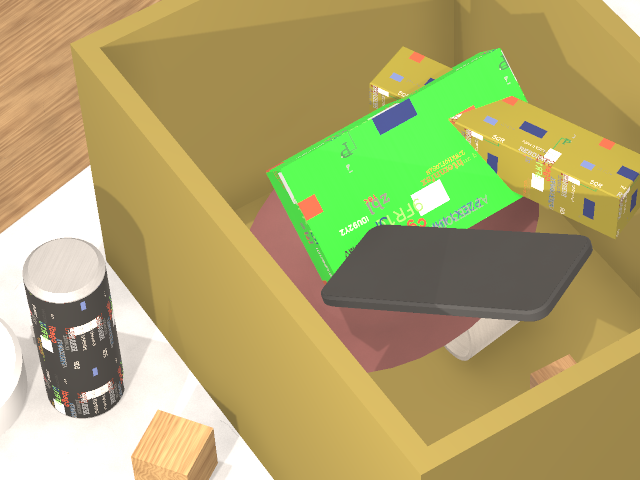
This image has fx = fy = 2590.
The nearer to the camera, of the box at 398,166 and the spot at pixel 41,66, is the box at 398,166.
When the spot at pixel 405,30 and the spot at pixel 266,282 are compared by distance to the camera, the closer is the spot at pixel 266,282.
The block at 175,450 is at a depth of 166 centimeters.
The scene depth at the can at 74,327 is 165 centimeters.
In this image, the depth of the spot at pixel 551,343 is roughly 175 centimeters.
